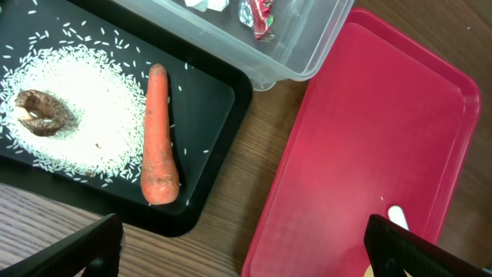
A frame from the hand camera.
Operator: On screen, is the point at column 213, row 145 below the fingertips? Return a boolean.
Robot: False
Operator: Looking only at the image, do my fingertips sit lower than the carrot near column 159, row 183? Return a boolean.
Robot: True
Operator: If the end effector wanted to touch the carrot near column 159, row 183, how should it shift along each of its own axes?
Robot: 8.5 cm left, then 7.5 cm down, then 13.0 cm forward
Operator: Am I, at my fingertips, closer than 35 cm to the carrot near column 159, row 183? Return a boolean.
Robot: True
